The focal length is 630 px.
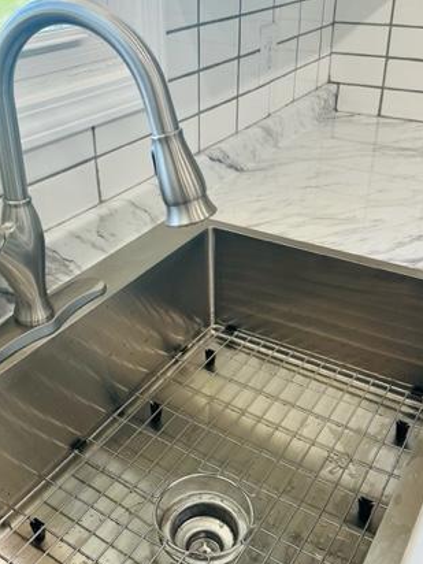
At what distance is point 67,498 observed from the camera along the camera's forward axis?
788 mm

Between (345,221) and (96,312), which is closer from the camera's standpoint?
(96,312)

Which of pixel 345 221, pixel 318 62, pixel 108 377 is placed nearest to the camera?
pixel 108 377

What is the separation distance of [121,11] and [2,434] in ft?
2.08

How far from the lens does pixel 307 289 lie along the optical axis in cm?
104

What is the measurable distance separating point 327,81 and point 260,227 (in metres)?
0.89

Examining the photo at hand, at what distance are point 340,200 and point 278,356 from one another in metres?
0.35

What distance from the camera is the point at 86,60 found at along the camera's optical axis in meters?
0.92

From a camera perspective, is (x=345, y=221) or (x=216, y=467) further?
(x=345, y=221)

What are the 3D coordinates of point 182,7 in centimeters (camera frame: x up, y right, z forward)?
(47, -5, 107)

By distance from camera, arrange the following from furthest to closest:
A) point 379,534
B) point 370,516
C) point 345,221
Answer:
point 345,221 → point 370,516 → point 379,534

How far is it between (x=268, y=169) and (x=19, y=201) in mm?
760

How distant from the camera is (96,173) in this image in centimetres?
99

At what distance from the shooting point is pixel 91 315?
85 cm

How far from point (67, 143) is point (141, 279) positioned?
231mm

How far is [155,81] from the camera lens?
0.56 metres

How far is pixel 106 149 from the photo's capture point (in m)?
1.00

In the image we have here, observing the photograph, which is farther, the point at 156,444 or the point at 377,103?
the point at 377,103

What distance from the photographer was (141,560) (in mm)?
716

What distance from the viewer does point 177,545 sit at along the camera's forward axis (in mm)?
767

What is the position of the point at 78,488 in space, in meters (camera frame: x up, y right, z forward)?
(-0.26, -0.17, 0.81)

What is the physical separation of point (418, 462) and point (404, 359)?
37cm

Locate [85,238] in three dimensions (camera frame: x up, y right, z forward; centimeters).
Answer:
(7, -19, 96)
